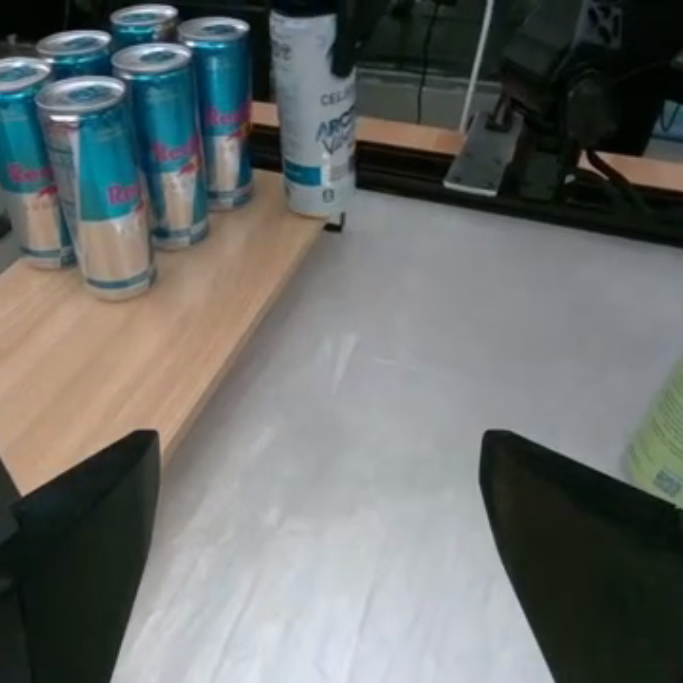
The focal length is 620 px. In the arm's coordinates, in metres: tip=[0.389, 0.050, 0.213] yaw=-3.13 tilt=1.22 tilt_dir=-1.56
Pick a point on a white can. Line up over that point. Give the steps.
White can: at (315, 95)
Going straight down, the gripper lands: below the image
Error right in the image ≈ 0.028 m
Error up in the image ≈ 0.360 m
Image right, in the arm's axes = (cos(yaw), sin(yaw)) = (cos(-3.13), sin(-3.13)) = (-1.000, -0.012)
Image up, in the arm's axes = (-sin(yaw), cos(yaw)) = (0.012, -1.000)
Move = error right · image right + error up · image up = 0.028 · (-1.000, -0.012) + 0.360 · (0.012, -1.000) = (-0.024, -0.360) m
Target = tip + move = (0.389, 0.050) + (-0.024, -0.360) = (0.365, -0.310) m
Distance to move = √((-0.024)² + (-0.360)²) = 0.361 m
Lined up before moving (within 0.02 m)? 0.361 ≥ 0.02, so no
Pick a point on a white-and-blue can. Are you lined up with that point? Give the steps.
White-and-blue can: at (150, 65)
Going straight down, the gripper lands: below the image
Error right in the image ≈ -0.078 m
Error up in the image ≈ 0.334 m
Image right, in the arm's axes = (cos(yaw), sin(yaw)) = (cos(-3.13), sin(-3.13)) = (-1.000, -0.012)
Image up, in the arm's axes = (-sin(yaw), cos(yaw)) = (0.012, -1.000)
Move = error right · image right + error up · image up = -0.078 · (-1.000, -0.012) + 0.334 · (0.012, -1.000) = (0.082, -0.333) m
Target = tip + move = (0.389, 0.050) + (0.082, -0.333) = (0.471, -0.283) m
Distance to move = √(0.082² + (-0.333)²) = 0.343 m
Lined up (within 0.02 m)? 0.343 ≥ 0.02, so no
